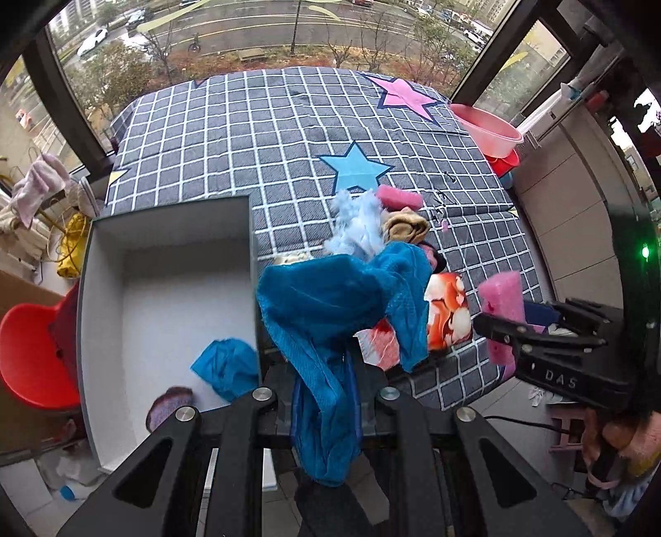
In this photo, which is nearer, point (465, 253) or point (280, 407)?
point (280, 407)

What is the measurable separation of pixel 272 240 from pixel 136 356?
0.247 meters

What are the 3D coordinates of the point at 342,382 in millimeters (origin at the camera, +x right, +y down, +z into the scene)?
(8, 41, 99)

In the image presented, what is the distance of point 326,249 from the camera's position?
11.49 inches

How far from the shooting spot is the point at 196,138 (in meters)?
0.359

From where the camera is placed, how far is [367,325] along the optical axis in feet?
0.339

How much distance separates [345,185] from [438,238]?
175 mm

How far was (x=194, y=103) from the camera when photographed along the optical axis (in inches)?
14.86

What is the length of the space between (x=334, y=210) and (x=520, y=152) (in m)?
1.456

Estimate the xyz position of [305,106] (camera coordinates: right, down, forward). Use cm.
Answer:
(-3.7, -35.4, 42.3)

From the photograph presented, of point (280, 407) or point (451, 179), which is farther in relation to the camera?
point (451, 179)

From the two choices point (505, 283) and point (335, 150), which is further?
point (335, 150)

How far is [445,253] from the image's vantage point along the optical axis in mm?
382

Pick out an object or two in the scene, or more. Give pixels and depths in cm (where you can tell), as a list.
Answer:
- grey box (165, 215): 23.4 cm
- blue mesh cloth (331, 306)
- red chair (37, 352)

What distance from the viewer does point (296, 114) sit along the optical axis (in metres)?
0.408

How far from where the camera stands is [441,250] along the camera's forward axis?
382 millimetres

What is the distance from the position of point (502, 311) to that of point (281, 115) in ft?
1.560

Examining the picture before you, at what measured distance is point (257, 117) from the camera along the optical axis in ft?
1.294
